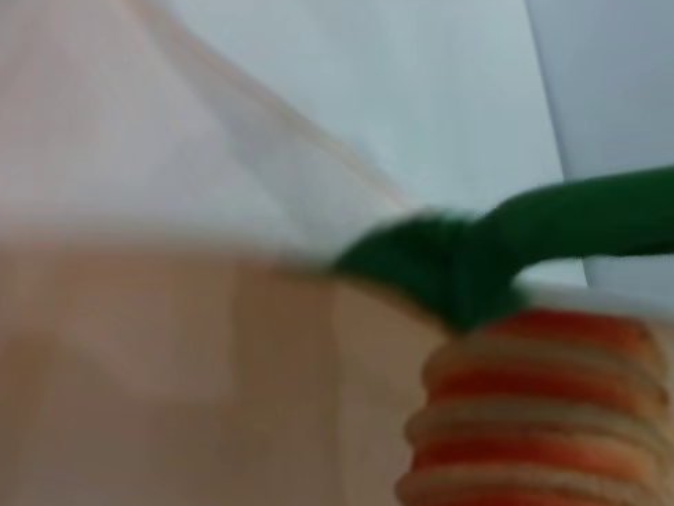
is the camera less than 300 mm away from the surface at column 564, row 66 nope
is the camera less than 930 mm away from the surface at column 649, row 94 yep
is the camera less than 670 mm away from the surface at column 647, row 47 yep
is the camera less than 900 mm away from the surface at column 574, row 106 yep
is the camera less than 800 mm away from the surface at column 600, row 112 yep
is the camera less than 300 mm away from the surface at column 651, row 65 nope
